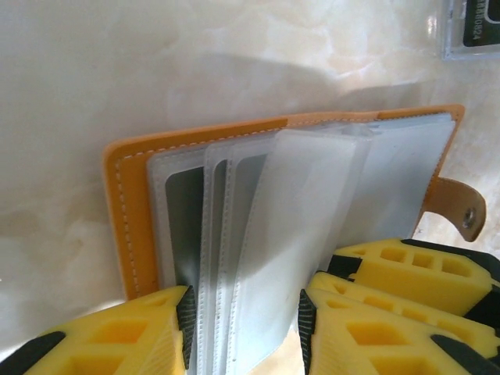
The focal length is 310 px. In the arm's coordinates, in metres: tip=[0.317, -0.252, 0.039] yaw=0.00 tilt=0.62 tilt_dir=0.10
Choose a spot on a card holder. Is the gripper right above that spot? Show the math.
Card holder: pixel (129, 212)
Where the gripper would land: (232, 286)
Offset right in the image ~ -0.027 m
Offset up in the image ~ 0.034 m
Image right, in the arm's axes = (cos(yaw), sin(yaw)) = (cos(0.00), sin(0.00)) = (1.000, 0.000)
Image up, in the arm's axes = (-sin(yaw), cos(yaw)) = (0.000, 1.000)
Move = offset right * image right + offset up * image up = -0.027 * (1.000, 0.000) + 0.034 * (0.000, 1.000) = (-0.027, 0.034) m
Goal = tip + move = (0.317, -0.252) + (-0.027, 0.034) = (0.290, -0.218) m
Distance to move = sqrt((-0.027)**2 + 0.034**2) = 0.043 m
Lined up (within 0.02 m)? 0.043 >= 0.02, so no
